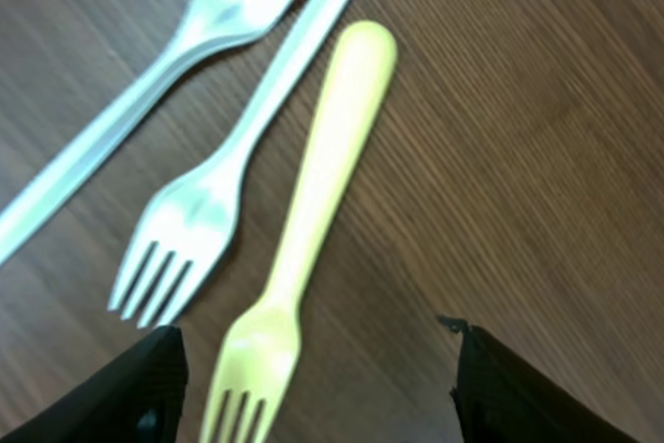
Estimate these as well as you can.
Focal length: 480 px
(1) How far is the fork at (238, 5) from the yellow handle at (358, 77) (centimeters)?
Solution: Close to 5.0 cm.
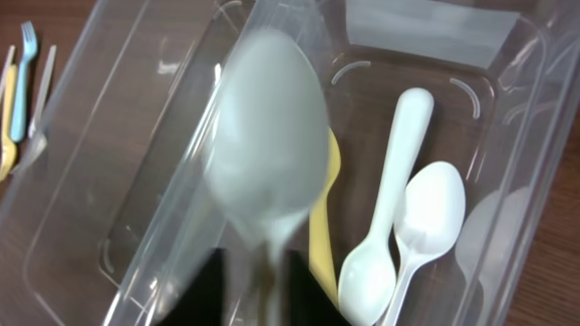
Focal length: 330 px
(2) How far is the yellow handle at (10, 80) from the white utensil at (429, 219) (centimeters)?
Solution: Close to 49.2 cm.
